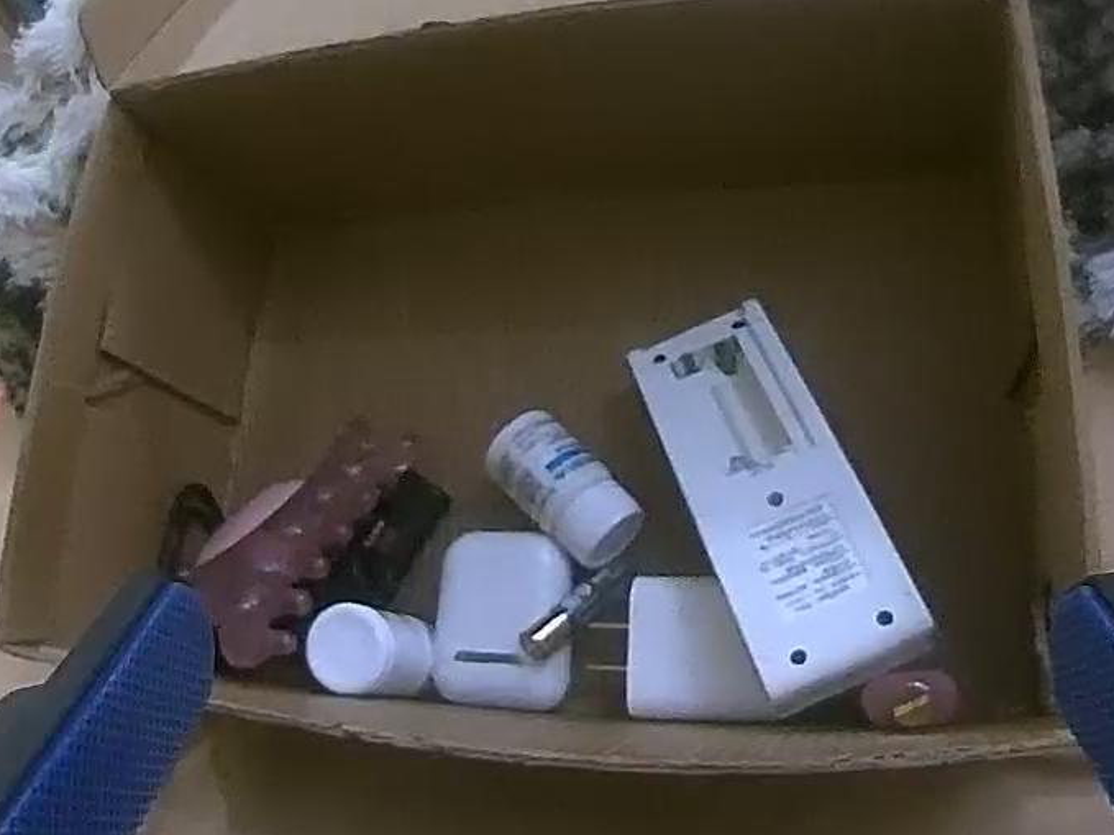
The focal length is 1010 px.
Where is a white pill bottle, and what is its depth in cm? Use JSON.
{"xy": [561, 479], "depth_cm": 29.3}
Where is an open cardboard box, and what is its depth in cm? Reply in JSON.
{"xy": [1034, 209], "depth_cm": 22.7}
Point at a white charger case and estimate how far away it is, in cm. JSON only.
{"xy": [499, 617], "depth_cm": 28.7}
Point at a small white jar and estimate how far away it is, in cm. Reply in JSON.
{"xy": [366, 648], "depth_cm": 26.6}
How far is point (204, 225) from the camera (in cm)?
34.5
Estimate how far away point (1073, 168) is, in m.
0.340
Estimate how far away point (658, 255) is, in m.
0.343
